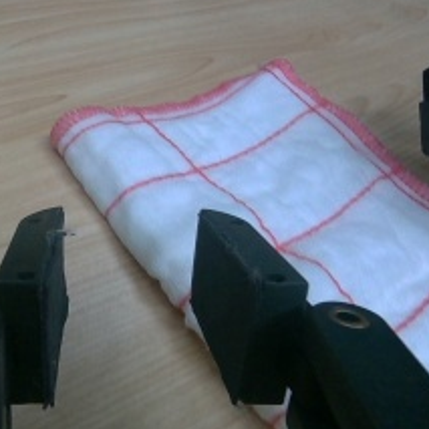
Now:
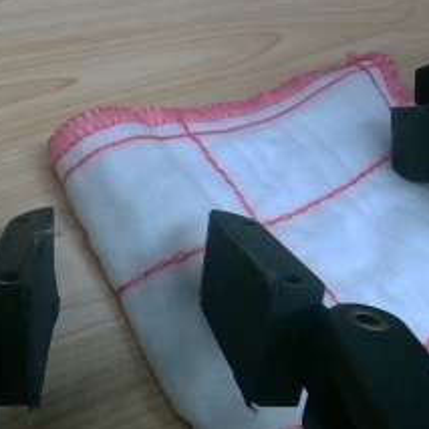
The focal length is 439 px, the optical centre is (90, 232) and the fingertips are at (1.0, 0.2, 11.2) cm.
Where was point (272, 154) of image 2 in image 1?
[204, 129]
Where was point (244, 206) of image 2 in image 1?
[185, 159]
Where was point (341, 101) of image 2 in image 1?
[254, 95]
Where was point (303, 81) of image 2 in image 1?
[227, 85]
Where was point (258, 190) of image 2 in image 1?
[194, 149]
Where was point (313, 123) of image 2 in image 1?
[234, 111]
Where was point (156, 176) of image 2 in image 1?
[124, 144]
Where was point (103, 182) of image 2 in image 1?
[90, 150]
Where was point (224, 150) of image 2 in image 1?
[170, 128]
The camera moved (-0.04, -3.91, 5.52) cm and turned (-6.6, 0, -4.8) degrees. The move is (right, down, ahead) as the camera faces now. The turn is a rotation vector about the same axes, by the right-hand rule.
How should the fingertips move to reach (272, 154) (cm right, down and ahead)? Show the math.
Match in image 1: (204, 129)
Lens distortion: small
Corrected for the turn = (204, 129) rotated by (6.6, 0, 4.8) degrees = (218, 84)
Parallax in y = 84 - 154 = -70 px
Pixels from centre = 84 - 232 = -148 px
Depth = (focal length * move down - pixels from centre * move ahead) / parallax = (439 * (-3.91) - (-148) * 5.52) / (-70) = (-1716.49 - (-816.96)) / (-70) = -899.53 / (-70) = 12.9 cm
Right of the camera = (x - centre x) * depth / focal length = (272 - 90) * 12.9 / 439 = 5.3 cm
Down from the camera = (y - centre y) * depth / focal length = (154 - 232) * 12.9 / 439 = -2.3 cm
Offset = (right, down, depth) - fingertips = (5.3, -2.3, 12.9) - (1.0, 0.2, 11.2) = (4.3, -2.5, 1.7) cm
If I closed now, would that point be between the fingertips? no
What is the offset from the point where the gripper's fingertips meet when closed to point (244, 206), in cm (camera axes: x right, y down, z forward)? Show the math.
Match in image 1: (185, 159)
Lens distortion: small
Corrected for the turn = (185, 159) rotated by (6.6, 0, 4.8) degrees = (195, 114)
Parallax in y = 114 - 206 = -92 px
Pixels from centre = 114 - 232 = -118 px
Depth = (focal length * move down - pixels from centre * move ahead) / parallax = (439 * (-3.91) - (-118) * 5.52) / (-92) = (-1716.49 - (-651.36)) / (-92) = -1065.13 / (-92) = 11.6 cm
Right of the camera = (x - centre x) * depth / focal length = (244 - 90) * 11.6 / 439 = 4.1 cm
Down from the camera = (y - centre y) * depth / focal length = (206 - 232) * 11.6 / 439 = -0.7 cm
Offset = (right, down, depth) - fingertips = (4.1, -0.7, 11.6) - (1.0, 0.2, 11.2) = (3.1, -0.9, 0.4) cm
If I closed now, would that point be between the fingertips? maybe
